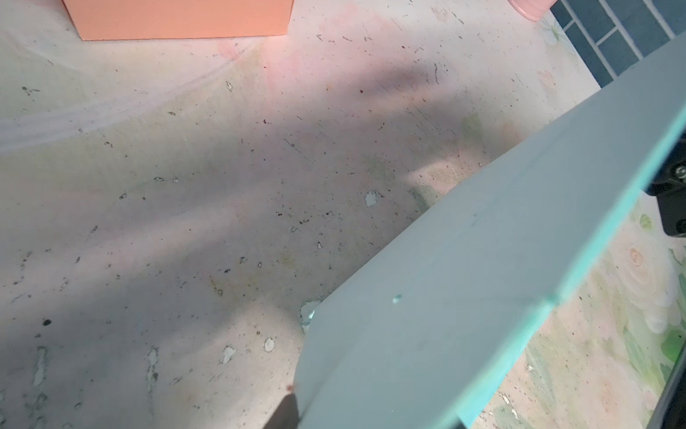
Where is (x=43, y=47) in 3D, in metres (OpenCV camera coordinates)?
(-0.188, -0.098, 0.206)

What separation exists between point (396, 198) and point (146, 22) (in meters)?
0.218

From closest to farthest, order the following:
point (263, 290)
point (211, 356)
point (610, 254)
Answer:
point (211, 356), point (263, 290), point (610, 254)

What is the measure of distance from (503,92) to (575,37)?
36.0 cm

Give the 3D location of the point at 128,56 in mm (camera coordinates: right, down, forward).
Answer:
(-149, -103, 224)

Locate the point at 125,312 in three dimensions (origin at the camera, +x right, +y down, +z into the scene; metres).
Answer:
(-0.118, 0.050, 0.167)

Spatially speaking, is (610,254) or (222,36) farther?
(610,254)

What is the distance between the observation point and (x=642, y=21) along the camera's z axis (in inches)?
19.61

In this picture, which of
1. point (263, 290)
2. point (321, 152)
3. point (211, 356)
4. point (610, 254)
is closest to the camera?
point (211, 356)

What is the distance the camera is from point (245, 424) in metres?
0.164

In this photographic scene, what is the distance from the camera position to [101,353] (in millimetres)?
157

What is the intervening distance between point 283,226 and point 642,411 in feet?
1.304

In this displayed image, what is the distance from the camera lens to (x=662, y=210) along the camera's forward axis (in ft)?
0.566

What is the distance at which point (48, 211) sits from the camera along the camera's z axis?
0.173 metres

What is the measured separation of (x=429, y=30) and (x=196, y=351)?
398mm

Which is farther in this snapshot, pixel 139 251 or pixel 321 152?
pixel 321 152

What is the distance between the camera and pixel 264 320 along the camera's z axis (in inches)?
7.38

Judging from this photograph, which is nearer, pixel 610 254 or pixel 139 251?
pixel 139 251

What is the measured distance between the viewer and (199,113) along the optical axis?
0.225m

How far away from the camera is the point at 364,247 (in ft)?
0.758

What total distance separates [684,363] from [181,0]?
0.618 m

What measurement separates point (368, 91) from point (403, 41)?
100mm

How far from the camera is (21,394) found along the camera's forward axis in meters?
0.142
